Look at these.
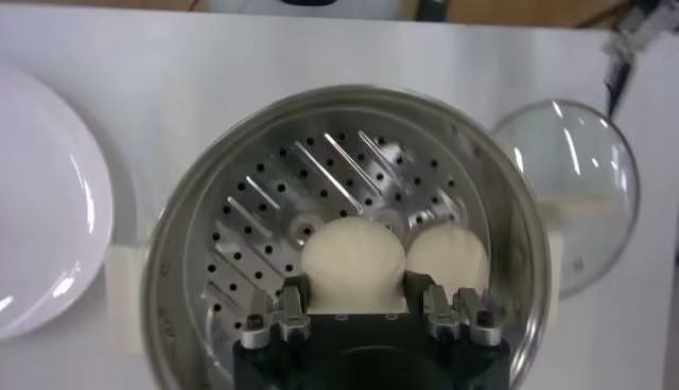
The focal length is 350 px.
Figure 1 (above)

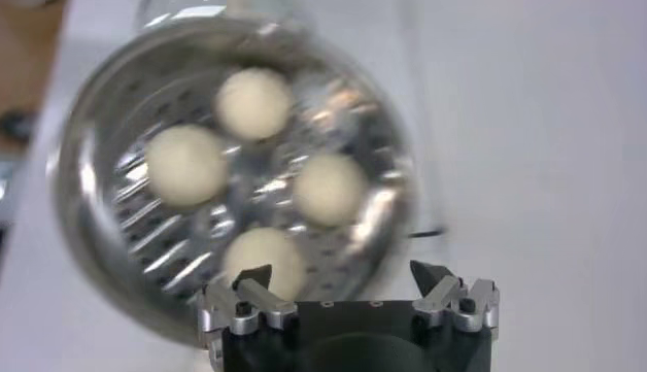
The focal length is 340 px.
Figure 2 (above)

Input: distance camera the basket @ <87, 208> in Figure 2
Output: 27.6 cm
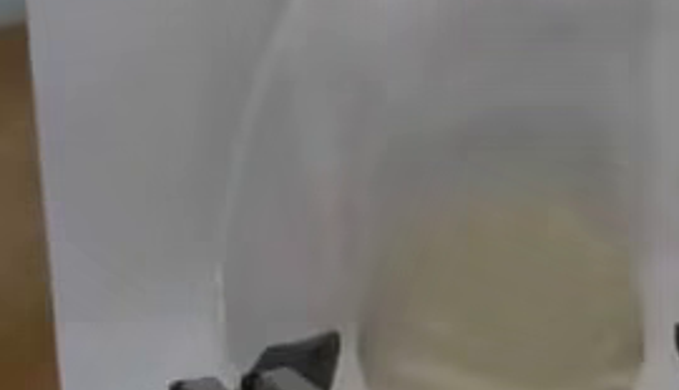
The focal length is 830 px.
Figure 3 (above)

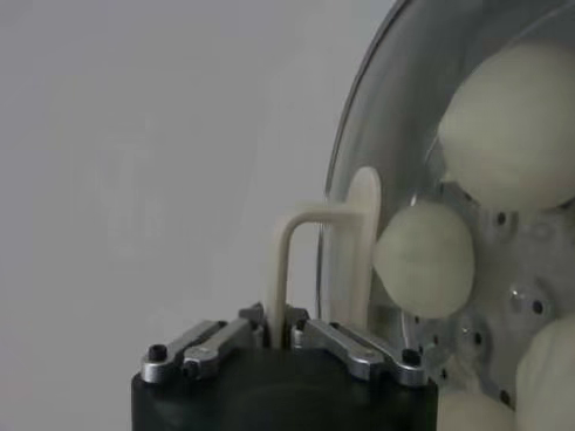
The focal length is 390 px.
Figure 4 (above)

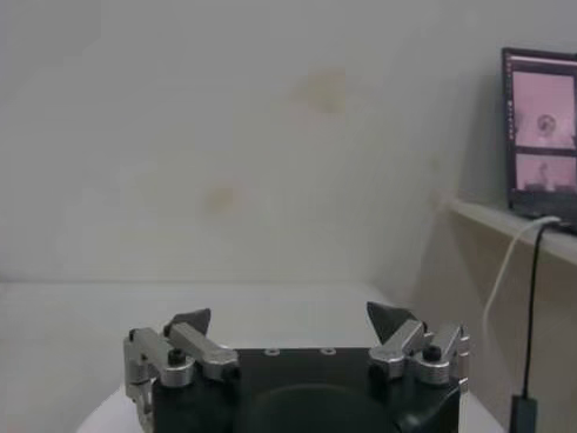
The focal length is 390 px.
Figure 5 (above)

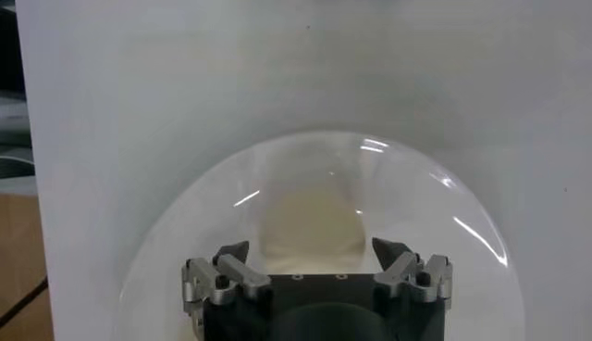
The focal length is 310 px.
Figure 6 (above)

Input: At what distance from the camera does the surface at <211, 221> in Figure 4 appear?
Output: 47.3 cm
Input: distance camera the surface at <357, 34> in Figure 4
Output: 45.7 cm
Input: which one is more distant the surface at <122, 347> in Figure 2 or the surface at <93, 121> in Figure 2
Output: The surface at <122, 347> in Figure 2
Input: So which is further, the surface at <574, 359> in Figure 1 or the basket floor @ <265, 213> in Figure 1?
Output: The surface at <574, 359> in Figure 1
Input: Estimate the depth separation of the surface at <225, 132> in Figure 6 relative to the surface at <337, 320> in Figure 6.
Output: 11.5 cm
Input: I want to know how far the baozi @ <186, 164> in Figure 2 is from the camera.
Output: 29.6 cm
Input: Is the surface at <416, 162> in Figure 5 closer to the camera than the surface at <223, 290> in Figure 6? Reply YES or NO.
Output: NO
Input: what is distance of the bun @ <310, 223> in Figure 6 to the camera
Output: 24.2 cm
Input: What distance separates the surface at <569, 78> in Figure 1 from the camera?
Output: 49.8 cm
